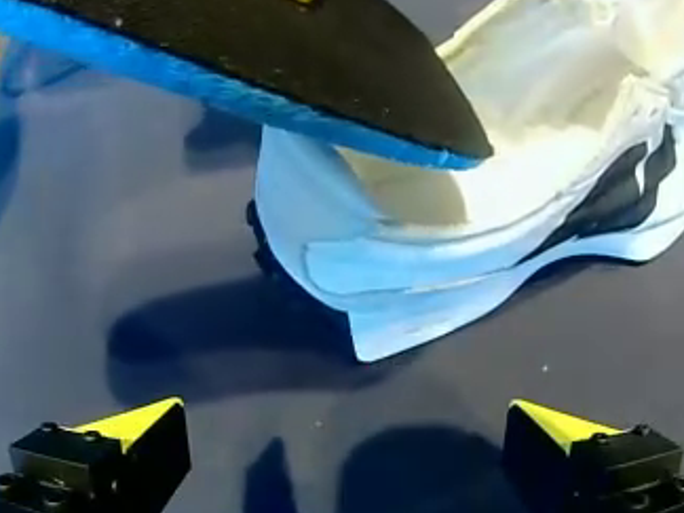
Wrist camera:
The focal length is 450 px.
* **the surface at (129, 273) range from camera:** 23.5 cm.
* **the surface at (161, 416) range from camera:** 9.6 cm.
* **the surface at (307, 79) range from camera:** 7.3 cm.
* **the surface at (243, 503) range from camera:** 18.1 cm.
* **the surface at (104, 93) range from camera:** 30.0 cm.
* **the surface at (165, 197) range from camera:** 25.0 cm.
